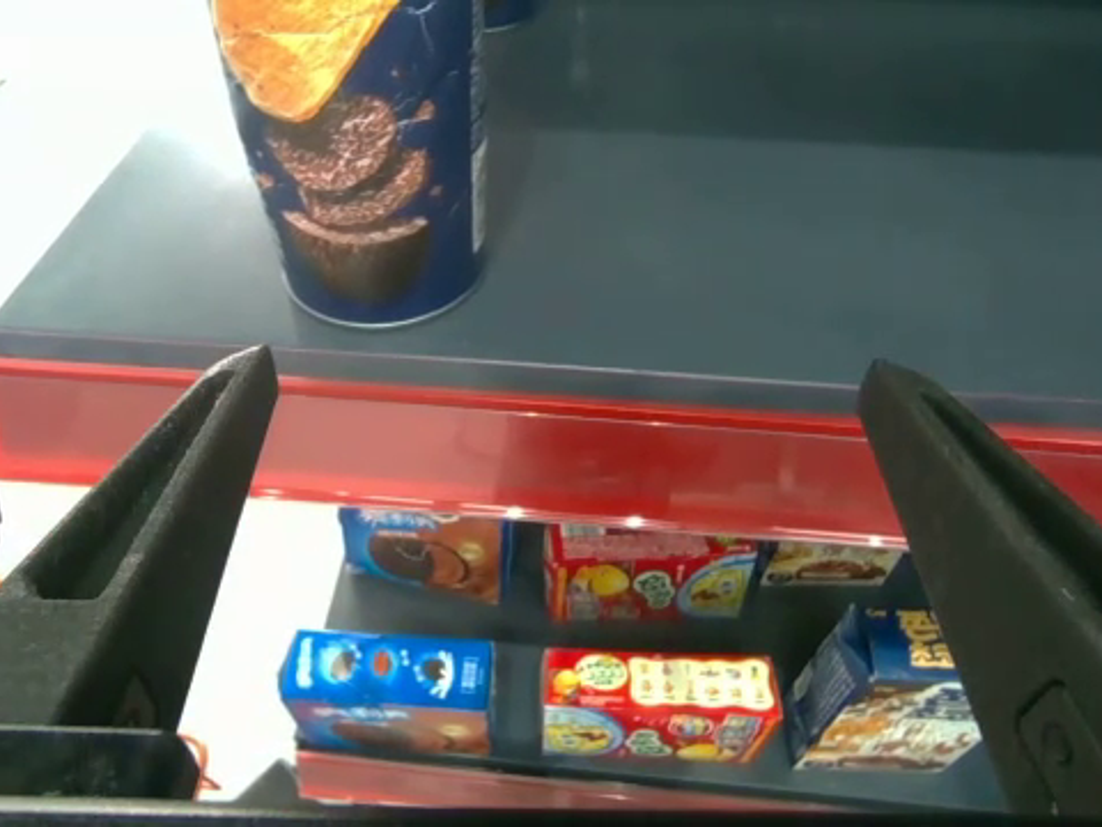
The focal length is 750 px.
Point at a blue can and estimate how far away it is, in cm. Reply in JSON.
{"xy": [357, 95], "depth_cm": 17.3}
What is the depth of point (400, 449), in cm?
22.0
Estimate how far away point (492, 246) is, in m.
0.247
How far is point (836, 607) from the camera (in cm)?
58.4
